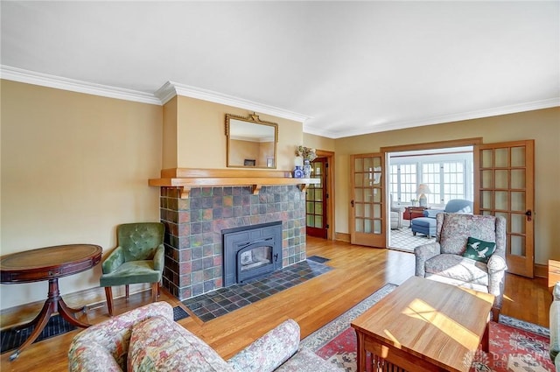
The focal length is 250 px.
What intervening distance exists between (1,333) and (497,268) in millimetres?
4670

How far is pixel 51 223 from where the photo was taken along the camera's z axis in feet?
8.52

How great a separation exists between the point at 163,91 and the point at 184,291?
7.82 ft

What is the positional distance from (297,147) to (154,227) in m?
2.45

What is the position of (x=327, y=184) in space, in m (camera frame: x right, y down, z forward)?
(1.12, -0.04, 5.89)

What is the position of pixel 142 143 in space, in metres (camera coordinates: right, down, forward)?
(-1.74, -0.53, 3.17)

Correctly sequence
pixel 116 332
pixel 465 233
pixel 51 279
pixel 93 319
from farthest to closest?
1. pixel 465 233
2. pixel 93 319
3. pixel 51 279
4. pixel 116 332

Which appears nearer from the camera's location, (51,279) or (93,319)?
(51,279)

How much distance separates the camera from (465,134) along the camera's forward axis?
420cm

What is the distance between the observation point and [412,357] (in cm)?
146

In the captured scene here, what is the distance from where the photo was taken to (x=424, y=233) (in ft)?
20.6

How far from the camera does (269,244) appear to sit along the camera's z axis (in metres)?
3.74

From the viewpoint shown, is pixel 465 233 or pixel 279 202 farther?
pixel 279 202

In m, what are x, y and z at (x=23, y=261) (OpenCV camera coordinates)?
(-2.20, 0.64, 2.14)

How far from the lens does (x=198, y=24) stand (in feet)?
5.86

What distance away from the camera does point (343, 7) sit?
5.31ft

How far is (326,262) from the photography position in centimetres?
423

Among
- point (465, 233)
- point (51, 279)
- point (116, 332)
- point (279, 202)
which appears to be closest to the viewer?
point (116, 332)

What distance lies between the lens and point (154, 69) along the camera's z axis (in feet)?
8.14

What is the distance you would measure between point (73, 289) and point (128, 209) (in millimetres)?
978

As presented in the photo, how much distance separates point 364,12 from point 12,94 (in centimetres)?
325

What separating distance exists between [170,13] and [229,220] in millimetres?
2310

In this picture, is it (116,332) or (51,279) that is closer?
(116,332)
